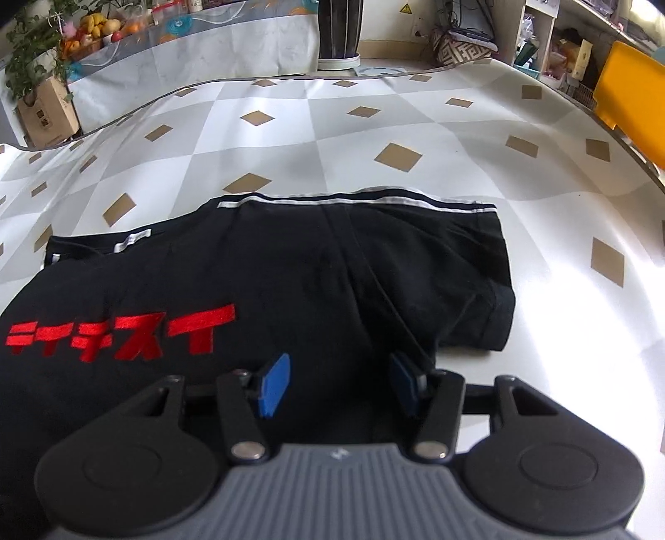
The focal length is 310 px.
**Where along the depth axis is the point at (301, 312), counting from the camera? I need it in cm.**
~17.4 cm

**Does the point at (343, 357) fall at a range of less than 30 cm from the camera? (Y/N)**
Y

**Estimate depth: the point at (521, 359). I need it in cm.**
~16.6 cm

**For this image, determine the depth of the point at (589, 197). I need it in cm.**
~26.4 cm

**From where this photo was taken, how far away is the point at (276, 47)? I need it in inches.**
~40.4 in

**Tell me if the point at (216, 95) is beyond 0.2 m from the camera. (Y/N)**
Y

